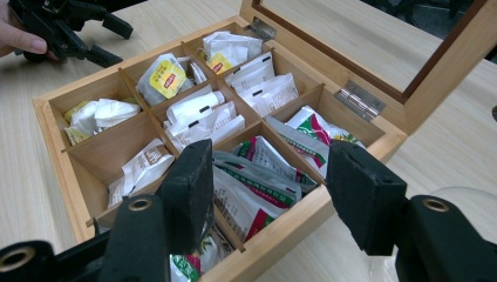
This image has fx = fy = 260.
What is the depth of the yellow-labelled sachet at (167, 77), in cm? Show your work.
Physical size ≈ 2.8 cm
Edge pixels: (159, 91), (175, 65)
Size in pixels = √((175 − 159)² + (91 − 65)²) = 31 px
Distance = focal length × physical size ÷ size in pixels = 260 × 2.8 ÷ 31 = 23.5 cm
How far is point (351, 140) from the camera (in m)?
0.209
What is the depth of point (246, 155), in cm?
19.3
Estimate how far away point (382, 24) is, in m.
0.416
